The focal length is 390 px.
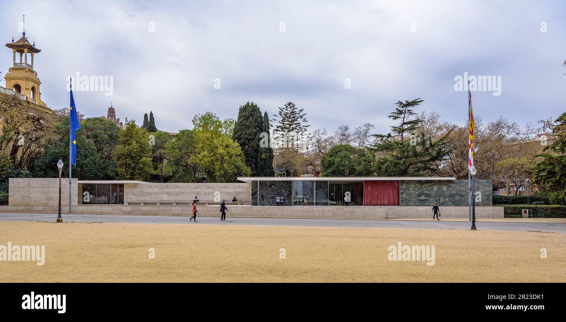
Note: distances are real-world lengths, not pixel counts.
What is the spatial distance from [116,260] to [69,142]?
44.1 m

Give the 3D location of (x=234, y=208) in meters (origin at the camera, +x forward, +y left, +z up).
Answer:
(35.12, 4.32, -4.29)

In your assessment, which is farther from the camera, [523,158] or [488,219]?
[523,158]

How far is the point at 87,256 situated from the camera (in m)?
12.6

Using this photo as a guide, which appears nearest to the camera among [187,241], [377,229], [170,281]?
[170,281]

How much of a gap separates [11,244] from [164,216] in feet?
63.0

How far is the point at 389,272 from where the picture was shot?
10.5m

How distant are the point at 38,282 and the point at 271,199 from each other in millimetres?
29461

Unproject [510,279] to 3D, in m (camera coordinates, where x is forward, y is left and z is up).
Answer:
(9.77, -5.69, -2.97)

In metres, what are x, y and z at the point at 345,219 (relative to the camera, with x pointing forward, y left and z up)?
(33.19, -5.27, -4.94)

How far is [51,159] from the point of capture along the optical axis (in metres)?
47.5

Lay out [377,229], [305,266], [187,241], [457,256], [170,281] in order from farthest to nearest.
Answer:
[377,229] → [187,241] → [457,256] → [305,266] → [170,281]

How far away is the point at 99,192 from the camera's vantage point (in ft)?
137

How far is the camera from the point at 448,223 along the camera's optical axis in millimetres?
28609

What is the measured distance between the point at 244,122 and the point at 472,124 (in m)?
35.4

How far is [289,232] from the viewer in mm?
20547

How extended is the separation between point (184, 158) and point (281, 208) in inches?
964

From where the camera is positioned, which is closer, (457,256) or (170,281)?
(170,281)

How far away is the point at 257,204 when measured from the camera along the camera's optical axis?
38094 millimetres

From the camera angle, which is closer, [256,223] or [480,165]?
[256,223]

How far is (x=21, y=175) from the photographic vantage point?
4538 centimetres

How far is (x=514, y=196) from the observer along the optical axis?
43688 millimetres

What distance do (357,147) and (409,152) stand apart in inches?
479
